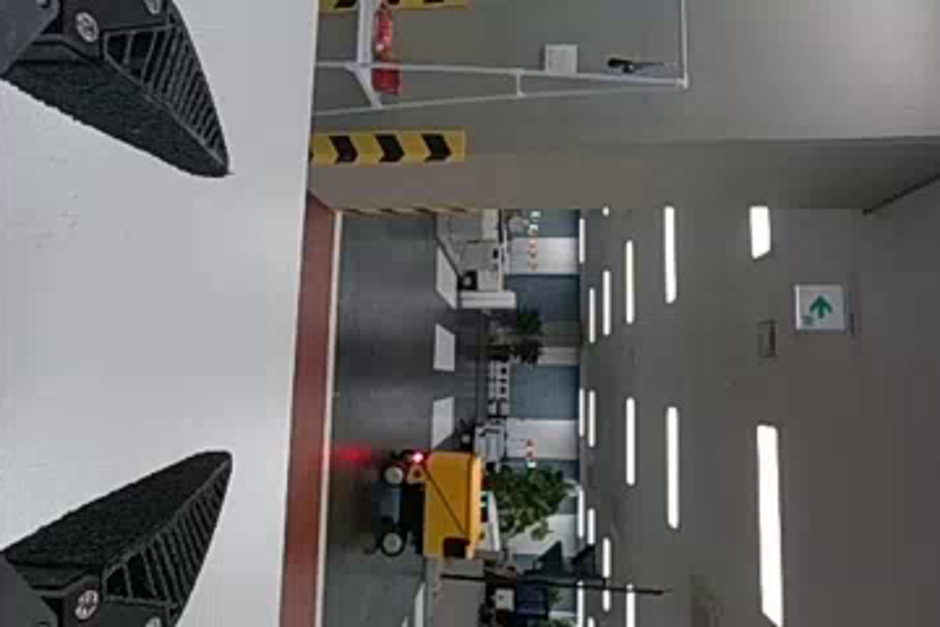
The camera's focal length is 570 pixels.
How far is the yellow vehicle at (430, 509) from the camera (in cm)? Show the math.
Physical span ≈ 70.9 cm
Opposite edges: (430, 455), (430, 555)
Span in the image = 555 − 455 = 100 px
Distance from the camera = focal length × physical span / span in the image = 570 × 70.9 / 100 = 404.1 cm
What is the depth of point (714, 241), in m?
5.056
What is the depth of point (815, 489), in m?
3.173
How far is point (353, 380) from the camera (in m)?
3.727
